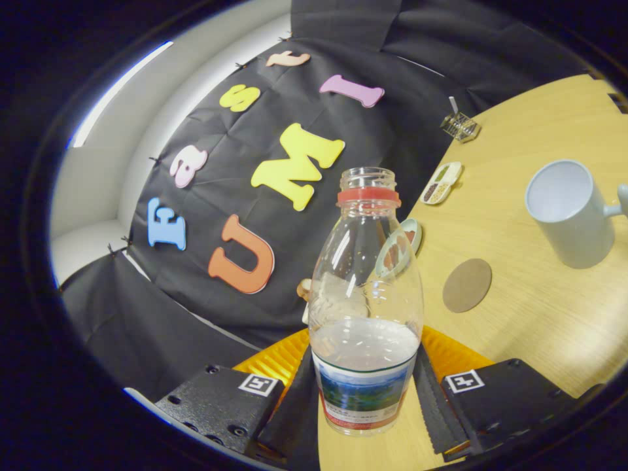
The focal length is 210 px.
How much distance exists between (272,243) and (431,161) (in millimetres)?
760

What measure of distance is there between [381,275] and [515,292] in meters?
0.234

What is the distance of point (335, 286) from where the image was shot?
0.304ft

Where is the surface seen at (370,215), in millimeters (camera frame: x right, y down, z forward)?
(26, -11, 98)

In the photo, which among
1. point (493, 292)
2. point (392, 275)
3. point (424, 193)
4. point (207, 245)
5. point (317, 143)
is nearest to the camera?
point (392, 275)

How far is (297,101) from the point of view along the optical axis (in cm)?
82.8

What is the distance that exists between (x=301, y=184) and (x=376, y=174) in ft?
2.504

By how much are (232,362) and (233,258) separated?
0.522 meters

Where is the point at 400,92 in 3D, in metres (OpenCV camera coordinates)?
(0.350, -0.795, 0.741)

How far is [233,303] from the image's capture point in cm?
89.9

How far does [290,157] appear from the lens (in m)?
0.838

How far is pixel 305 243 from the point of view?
0.833 meters

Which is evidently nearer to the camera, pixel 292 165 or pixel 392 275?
pixel 392 275

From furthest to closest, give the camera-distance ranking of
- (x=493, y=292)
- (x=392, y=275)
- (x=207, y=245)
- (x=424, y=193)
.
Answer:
(x=207, y=245) → (x=424, y=193) → (x=493, y=292) → (x=392, y=275)

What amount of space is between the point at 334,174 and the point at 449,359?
81.3 cm

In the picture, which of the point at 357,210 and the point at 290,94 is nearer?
the point at 357,210

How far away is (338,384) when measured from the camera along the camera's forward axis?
80 millimetres

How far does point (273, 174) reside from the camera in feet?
2.793

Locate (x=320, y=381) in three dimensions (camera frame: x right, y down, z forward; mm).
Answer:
(-2, 89, 91)

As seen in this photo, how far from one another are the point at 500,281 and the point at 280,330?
0.890 meters

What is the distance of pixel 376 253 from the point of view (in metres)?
0.091

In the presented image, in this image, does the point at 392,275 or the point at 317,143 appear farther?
the point at 317,143

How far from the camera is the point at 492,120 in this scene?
491 millimetres
